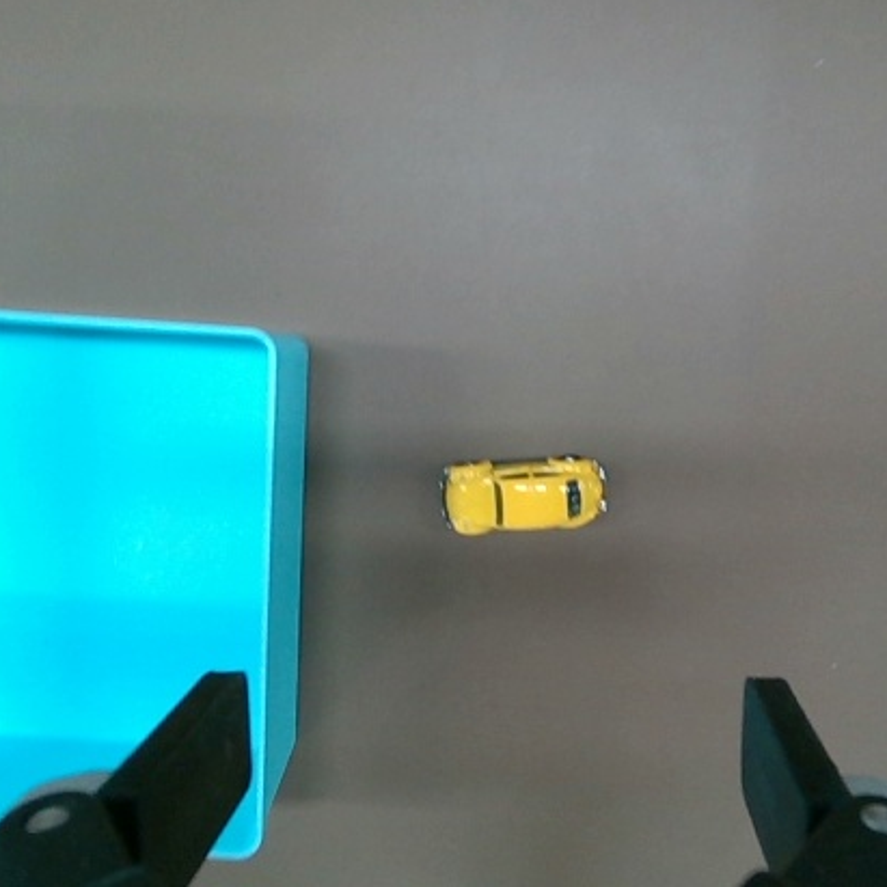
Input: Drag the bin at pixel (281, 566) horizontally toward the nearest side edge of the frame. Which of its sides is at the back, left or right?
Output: Right.
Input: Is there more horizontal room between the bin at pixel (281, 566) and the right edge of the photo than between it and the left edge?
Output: Yes.
